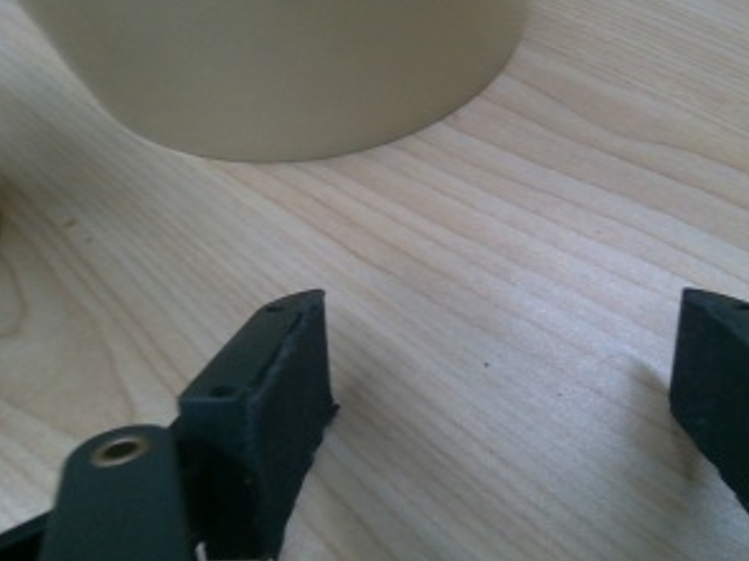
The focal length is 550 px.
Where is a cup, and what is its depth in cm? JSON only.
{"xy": [257, 72], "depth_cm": 11.3}
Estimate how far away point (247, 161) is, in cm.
13.4
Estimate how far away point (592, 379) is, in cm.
10.7
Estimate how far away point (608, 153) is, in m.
0.137
